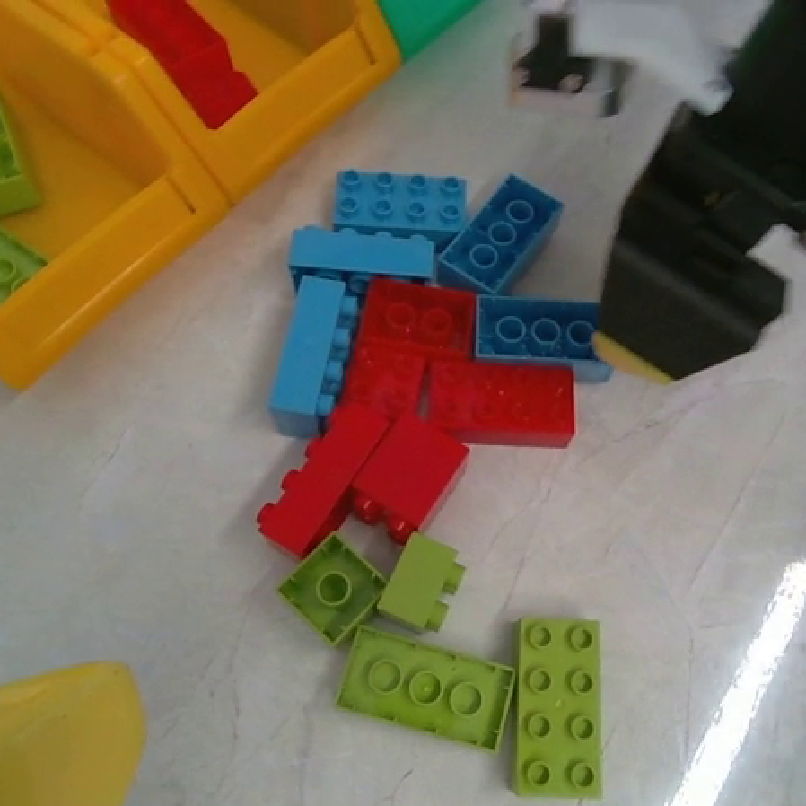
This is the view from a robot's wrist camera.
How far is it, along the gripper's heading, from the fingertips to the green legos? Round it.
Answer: Only counting the approach direction, the green legos is forward of the fingertip plane by 12 centimetres.
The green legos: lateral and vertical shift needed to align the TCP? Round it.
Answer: Depth aside, aligning with the green legos needs a move of 3 centimetres right and 13 centimetres down.
